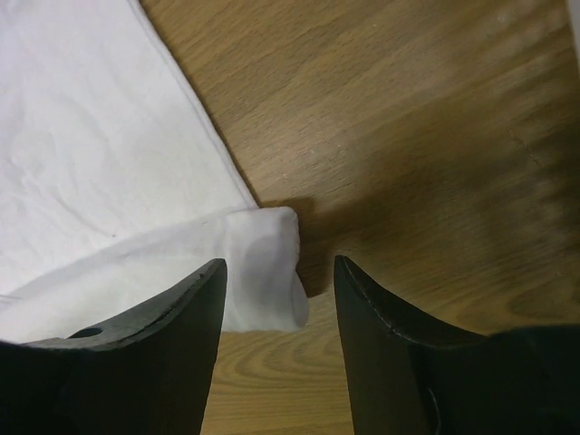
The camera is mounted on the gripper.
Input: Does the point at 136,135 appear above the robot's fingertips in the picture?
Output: Yes
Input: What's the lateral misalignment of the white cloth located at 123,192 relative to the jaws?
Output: Left: 9.2 cm
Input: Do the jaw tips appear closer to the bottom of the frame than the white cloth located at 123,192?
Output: Yes
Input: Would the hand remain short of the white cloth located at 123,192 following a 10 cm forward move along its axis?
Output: No
